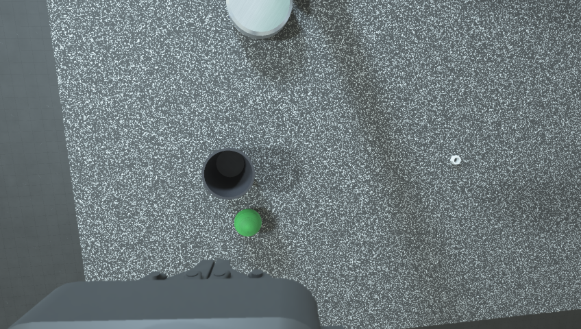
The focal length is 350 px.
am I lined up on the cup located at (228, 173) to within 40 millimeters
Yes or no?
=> no
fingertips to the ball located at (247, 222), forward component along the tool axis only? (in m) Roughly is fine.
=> ~0.32 meters
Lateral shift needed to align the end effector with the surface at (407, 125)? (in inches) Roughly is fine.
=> right: 9 inches
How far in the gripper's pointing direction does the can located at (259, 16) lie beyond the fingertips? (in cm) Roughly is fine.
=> ~33 centimeters
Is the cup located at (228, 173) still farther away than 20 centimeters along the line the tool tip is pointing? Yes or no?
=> yes
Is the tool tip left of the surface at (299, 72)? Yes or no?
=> yes
